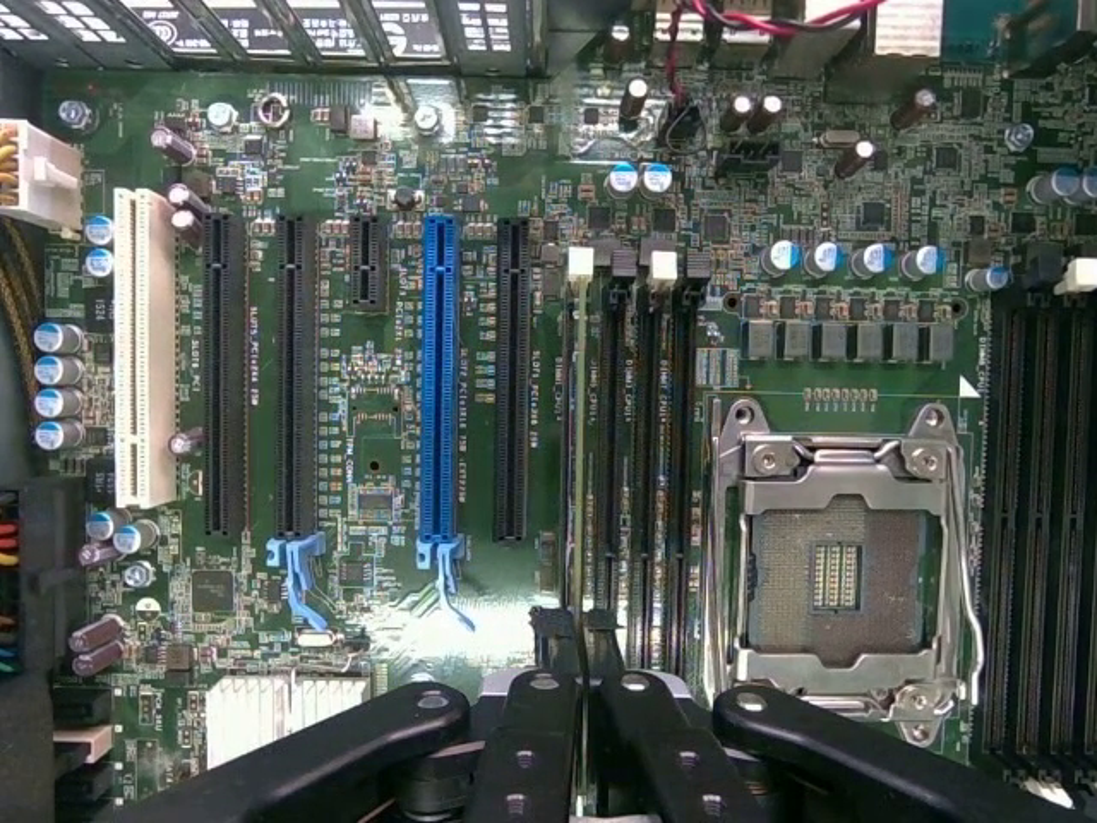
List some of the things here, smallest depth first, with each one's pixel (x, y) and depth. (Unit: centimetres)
white power connector: [40, 174]; 17.3 cm
white PCI slot: [144, 355]; 18.2 cm
black RAM slot: [688, 297]; 18.5 cm
black PCIe slot: [616, 297]; 18.6 cm
blue PCIe slot: [439, 544]; 18.8 cm
black RAM slot: [367, 266]; 18.8 cm
black RAM slot: [223, 343]; 19.1 cm
black PCIe slot: [650, 306]; 19.1 cm
black PCIe slot: [295, 499]; 19.4 cm
black PCIe slot: [513, 371]; 19.4 cm
green computer motherboard: [803, 263]; 19.5 cm
black PCIe slot: [1010, 345]; 19.6 cm
silver CPU socket: [837, 576]; 19.7 cm
black PCIe slot: [1034, 561]; 19.8 cm
black RAM slot: [1037, 717]; 19.9 cm

